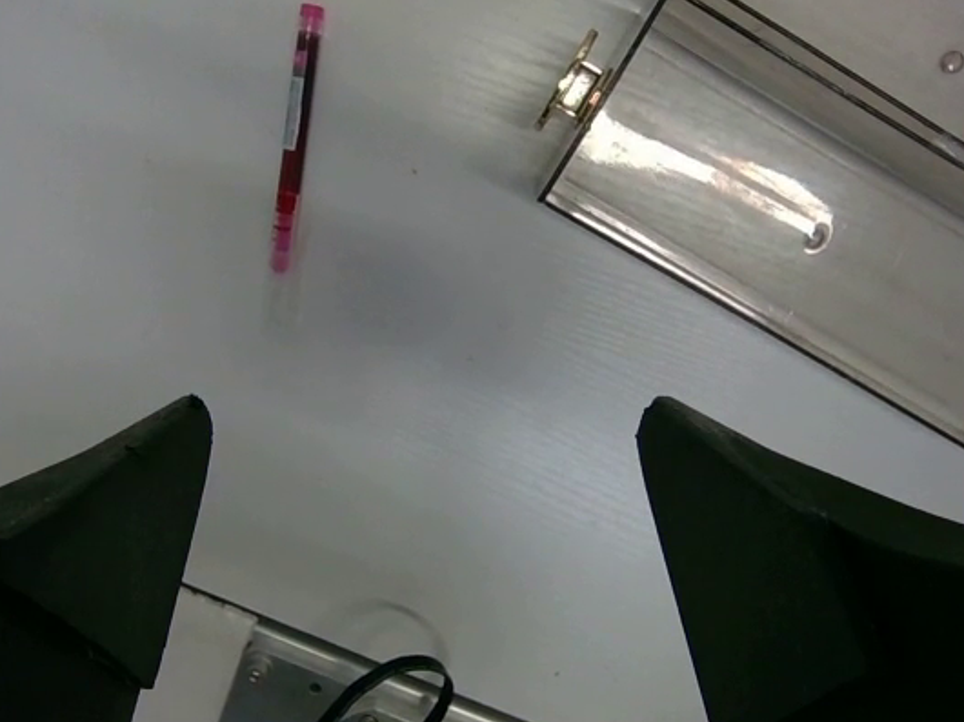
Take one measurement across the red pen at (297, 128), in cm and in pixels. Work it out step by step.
Physical size ~ 11.3 cm
Edge pixels: (278, 272), (314, 3)
Size in the image = sqrt((314 - 278)**2 + (272 - 3)**2) = 271 px
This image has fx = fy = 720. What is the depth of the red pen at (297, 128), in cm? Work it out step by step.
Distance = focal length * physical size / size in the image = 720 * 11.3 / 271 = 30.0 cm
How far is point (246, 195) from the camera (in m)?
0.313
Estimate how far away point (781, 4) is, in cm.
27.1
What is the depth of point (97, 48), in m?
0.305
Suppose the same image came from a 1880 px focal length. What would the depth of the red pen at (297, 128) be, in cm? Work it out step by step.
Distance = focal length * physical size / size in the image = 1880 * 11.3 / 271 = 78.4 cm
